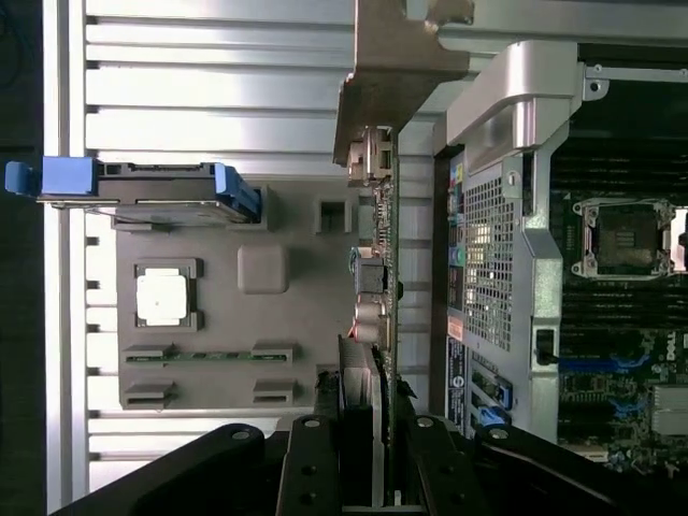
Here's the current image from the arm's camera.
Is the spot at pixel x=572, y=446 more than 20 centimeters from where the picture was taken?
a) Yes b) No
a

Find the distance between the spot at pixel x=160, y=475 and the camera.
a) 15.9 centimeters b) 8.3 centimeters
b

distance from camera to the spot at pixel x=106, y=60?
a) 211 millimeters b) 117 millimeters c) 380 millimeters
c

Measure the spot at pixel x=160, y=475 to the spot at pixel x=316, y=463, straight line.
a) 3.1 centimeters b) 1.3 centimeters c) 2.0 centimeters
a

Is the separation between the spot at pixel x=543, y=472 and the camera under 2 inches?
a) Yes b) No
b

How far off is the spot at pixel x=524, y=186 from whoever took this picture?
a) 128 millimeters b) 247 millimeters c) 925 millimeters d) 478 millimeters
b

